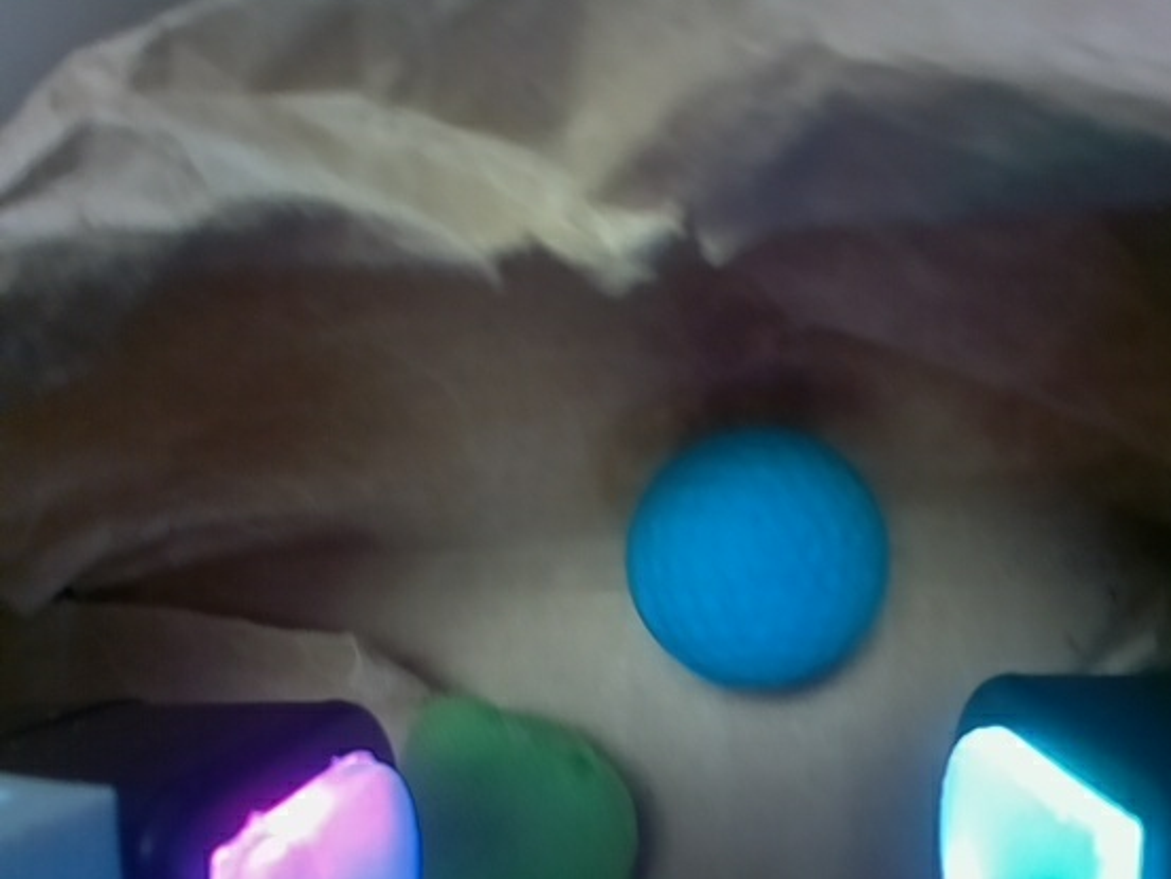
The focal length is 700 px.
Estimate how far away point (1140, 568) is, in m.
0.120
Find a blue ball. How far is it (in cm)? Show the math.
Pixel: (757, 560)
Opposite edges: (625, 560), (888, 560)
Apparent size = 888 - 625 = 263 px
True size ~ 3.9 cm
Depth = focal length * true size / apparent size = 700 * 3.9 / 263 = 10.4 cm
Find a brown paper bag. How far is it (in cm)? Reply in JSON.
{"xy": [424, 176], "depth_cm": 5.0}
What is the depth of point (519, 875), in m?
0.093
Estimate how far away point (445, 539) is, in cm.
13.6
